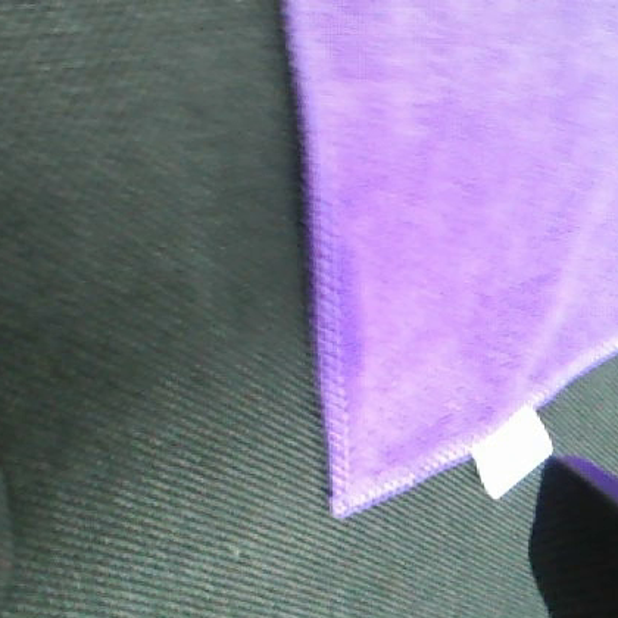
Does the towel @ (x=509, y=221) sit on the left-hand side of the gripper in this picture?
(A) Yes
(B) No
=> (B)
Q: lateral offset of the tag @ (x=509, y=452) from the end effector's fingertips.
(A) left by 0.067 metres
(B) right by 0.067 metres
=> (B)
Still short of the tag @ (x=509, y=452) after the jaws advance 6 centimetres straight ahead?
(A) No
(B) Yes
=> (B)
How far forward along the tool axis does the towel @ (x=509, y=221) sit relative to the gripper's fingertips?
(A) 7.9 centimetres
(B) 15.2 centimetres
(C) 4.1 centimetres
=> (A)
